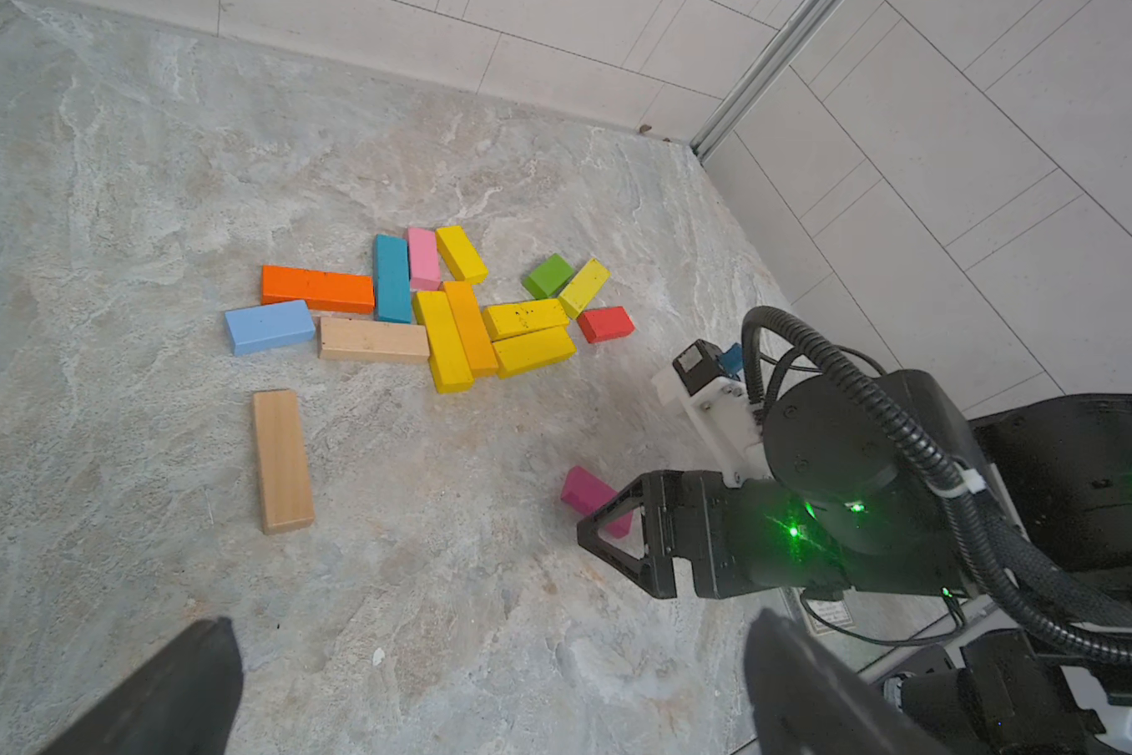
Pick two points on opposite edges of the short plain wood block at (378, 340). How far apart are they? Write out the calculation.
Actual size: about 8.7 cm
Edges: (319, 337), (428, 343)
Size in pixels = sqrt((428 - 319)^2 + (343 - 337)^2) = 109 px
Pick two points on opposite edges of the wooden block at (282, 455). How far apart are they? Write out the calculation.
Actual size: about 8.6 cm
Edges: (277, 391), (289, 530)
Size in pixels = sqrt((289 - 277)^2 + (530 - 391)^2) = 140 px
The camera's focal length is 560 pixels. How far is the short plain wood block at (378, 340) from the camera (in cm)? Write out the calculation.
Distance from the camera = focal length * actual size / size in pixels = 560 * 8.7 / 109 = 44.7 cm
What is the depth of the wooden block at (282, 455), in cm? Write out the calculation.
Distance from the camera = focal length * actual size / size in pixels = 560 * 8.6 / 140 = 34.4 cm
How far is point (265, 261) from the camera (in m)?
0.445
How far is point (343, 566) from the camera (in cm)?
35.3
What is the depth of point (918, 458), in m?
0.207
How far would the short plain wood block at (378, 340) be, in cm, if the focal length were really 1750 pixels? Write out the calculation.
Distance from the camera = focal length * actual size / size in pixels = 1750 * 8.7 / 109 = 139.7 cm
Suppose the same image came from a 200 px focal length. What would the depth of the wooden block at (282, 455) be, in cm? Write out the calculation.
Distance from the camera = focal length * actual size / size in pixels = 200 * 8.6 / 140 = 12.3 cm
